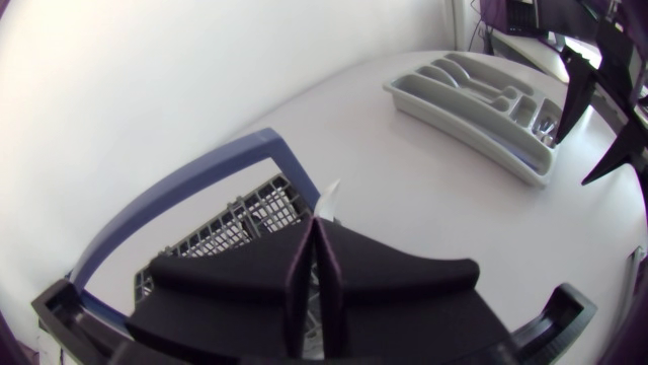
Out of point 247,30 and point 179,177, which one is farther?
point 247,30

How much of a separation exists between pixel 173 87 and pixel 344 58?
0.51 m

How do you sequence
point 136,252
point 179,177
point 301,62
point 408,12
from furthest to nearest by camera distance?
point 408,12 > point 301,62 > point 136,252 > point 179,177

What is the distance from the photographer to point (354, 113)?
485 mm

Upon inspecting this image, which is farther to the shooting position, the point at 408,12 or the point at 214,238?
the point at 408,12

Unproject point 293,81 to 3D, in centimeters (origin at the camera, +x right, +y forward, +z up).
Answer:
(-6.0, 61.7, 23.6)

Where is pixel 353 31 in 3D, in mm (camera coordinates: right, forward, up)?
(127, 644, 429)

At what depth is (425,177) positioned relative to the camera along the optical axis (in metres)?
0.31

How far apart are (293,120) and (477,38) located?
122.9 centimetres

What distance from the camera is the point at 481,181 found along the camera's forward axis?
0.27 m

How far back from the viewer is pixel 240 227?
20.1cm

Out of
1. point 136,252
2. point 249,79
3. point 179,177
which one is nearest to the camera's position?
point 179,177

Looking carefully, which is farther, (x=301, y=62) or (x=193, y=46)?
(x=301, y=62)

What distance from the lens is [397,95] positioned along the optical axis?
40.4cm

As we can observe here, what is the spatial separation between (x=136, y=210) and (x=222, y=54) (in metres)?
0.49

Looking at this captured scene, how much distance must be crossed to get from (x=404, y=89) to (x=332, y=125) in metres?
0.18

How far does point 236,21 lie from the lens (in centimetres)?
44.8

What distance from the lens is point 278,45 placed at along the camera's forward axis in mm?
540

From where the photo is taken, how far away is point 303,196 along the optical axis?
0.14 meters

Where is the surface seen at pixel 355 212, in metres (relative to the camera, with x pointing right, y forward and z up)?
(0.057, 0.310, -0.065)

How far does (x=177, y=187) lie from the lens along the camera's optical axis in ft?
0.32

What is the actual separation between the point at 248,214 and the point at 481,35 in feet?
4.72

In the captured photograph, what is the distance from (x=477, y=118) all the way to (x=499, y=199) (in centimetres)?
17.1
